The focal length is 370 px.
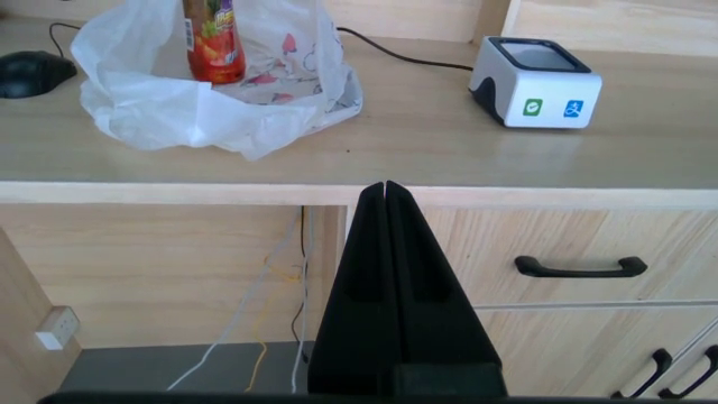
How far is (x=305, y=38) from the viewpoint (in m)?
0.462

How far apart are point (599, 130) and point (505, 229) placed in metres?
0.171

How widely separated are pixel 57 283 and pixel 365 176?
106.0 cm

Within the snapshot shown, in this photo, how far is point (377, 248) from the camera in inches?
3.43

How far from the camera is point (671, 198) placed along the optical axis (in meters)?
0.297

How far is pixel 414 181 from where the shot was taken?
282mm

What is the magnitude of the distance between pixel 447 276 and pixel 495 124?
1.095ft

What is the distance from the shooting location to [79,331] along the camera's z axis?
1.089m

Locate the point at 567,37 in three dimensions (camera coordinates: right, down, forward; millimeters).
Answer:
(383, -307, 635)

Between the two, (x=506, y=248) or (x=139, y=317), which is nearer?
(x=506, y=248)

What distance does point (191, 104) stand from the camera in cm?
22.9

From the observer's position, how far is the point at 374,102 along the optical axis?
0.399 meters

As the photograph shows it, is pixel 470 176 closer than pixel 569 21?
Yes

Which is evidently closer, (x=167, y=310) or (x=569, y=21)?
(x=569, y=21)

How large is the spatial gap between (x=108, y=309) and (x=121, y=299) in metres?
0.068

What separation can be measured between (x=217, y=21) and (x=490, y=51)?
294 millimetres

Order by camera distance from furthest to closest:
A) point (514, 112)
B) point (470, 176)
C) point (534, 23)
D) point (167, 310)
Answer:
point (167, 310), point (534, 23), point (514, 112), point (470, 176)

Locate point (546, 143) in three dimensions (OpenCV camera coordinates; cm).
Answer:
(18.5, -6.4, 34.1)

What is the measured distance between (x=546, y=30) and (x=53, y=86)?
72.1 centimetres

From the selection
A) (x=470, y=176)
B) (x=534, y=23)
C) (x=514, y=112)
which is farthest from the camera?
(x=534, y=23)

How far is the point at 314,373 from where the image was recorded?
0.063 metres

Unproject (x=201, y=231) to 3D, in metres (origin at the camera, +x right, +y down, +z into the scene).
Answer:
(-0.366, 0.053, 0.882)

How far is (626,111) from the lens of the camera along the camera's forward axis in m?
0.413
